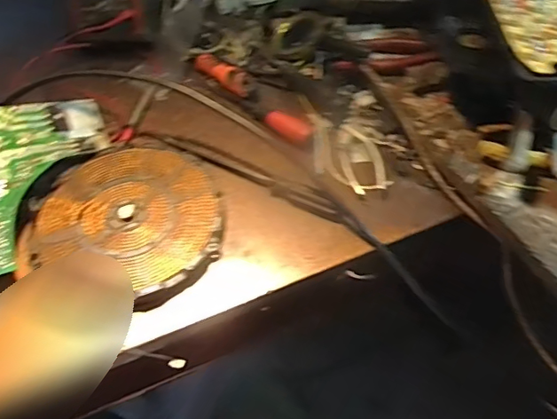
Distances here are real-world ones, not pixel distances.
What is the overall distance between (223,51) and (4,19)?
1.478 ft

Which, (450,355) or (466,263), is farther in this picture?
(450,355)

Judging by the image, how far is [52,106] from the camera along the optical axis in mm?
566

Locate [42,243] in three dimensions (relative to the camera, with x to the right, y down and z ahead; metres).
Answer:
(-0.223, 0.032, 0.500)

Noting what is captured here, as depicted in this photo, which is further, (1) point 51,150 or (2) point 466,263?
(2) point 466,263

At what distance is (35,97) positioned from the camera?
1.864 feet

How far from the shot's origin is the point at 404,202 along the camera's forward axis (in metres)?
0.535

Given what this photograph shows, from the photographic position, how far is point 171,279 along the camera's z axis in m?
0.480

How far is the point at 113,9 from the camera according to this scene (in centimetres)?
67.9

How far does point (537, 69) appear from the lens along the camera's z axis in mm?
459

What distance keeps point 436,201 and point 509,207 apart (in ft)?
0.232

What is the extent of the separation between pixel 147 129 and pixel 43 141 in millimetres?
114

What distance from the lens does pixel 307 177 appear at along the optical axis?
55.5cm

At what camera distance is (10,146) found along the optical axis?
0.522 metres

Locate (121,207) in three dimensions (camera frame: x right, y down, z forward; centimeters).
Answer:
(-15.5, -0.2, 52.5)

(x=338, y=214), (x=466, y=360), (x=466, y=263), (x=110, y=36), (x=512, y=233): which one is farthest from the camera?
(x=466, y=360)

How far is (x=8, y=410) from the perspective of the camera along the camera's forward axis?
49.1 centimetres

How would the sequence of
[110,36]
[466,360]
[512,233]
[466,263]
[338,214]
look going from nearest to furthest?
1. [512,233]
2. [338,214]
3. [110,36]
4. [466,263]
5. [466,360]

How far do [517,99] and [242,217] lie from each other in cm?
29.1

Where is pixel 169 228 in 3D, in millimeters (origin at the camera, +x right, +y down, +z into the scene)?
(-106, 19, 516)

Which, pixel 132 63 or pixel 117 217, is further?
pixel 132 63

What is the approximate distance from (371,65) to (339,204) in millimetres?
175

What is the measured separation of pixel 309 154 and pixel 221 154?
0.320 ft
